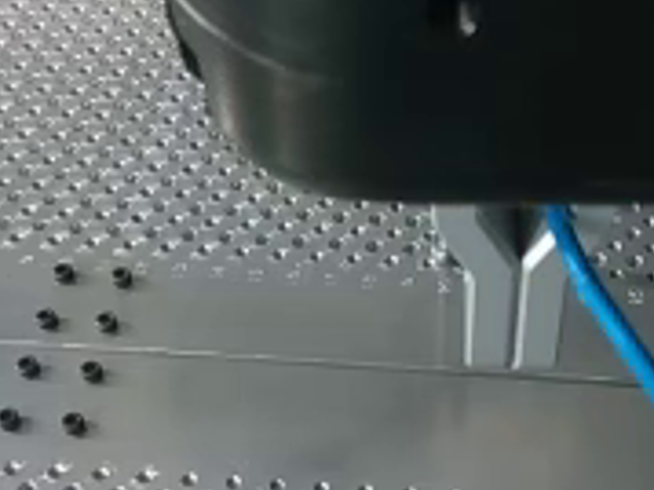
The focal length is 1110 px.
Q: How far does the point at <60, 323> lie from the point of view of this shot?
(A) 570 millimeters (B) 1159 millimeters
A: A
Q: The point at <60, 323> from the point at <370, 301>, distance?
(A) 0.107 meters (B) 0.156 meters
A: B
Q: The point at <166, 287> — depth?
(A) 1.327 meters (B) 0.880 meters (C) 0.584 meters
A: C
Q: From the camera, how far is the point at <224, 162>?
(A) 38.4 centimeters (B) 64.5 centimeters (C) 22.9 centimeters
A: B
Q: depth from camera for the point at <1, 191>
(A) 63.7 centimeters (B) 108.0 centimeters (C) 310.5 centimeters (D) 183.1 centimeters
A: A
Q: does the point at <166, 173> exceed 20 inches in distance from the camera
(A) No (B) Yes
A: B
